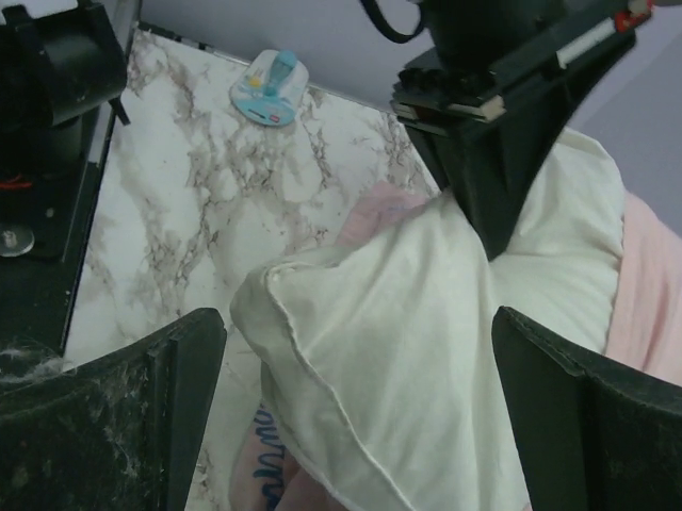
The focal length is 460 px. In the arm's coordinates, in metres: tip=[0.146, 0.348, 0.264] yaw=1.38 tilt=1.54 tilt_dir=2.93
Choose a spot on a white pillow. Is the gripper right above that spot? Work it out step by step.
White pillow: at (361, 319)
Going straight down, the gripper lands at: (298, 372)
Gap right in the picture ≈ 0.018 m
Gap up in the picture ≈ 0.019 m
Picture right, in the arm's axes = (cos(yaw), sin(yaw)) = (cos(1.38), sin(1.38)) = (0.190, 0.982)
Picture up, in the arm's axes = (-sin(yaw), cos(yaw)) = (-0.982, 0.190)
Move = gap right * picture right + gap up * picture up = 0.018 * (0.190, 0.982) + 0.019 * (-0.982, 0.190) = (-0.015, 0.021) m
Target = tip + move = (0.146, 0.348) + (-0.015, 0.021) = (0.131, 0.369) m
Distance to move = sqrt((-0.015)^2 + 0.021^2) = 0.026 m
Lined up (within 0.02 m)? 0.026 >= 0.02, so no
